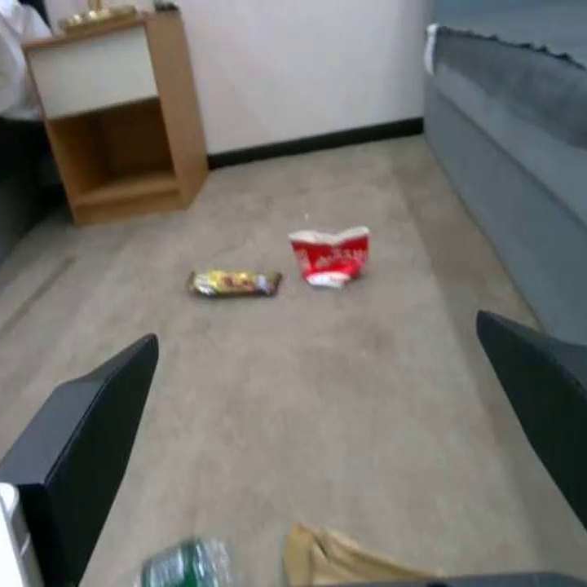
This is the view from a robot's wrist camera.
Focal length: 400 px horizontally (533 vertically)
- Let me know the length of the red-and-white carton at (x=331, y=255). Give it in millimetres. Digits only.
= 147
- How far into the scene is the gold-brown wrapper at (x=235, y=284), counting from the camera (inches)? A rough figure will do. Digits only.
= 34
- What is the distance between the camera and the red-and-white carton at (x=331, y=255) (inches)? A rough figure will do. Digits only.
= 32
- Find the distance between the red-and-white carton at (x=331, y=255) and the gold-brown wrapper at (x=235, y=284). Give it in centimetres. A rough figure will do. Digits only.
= 21
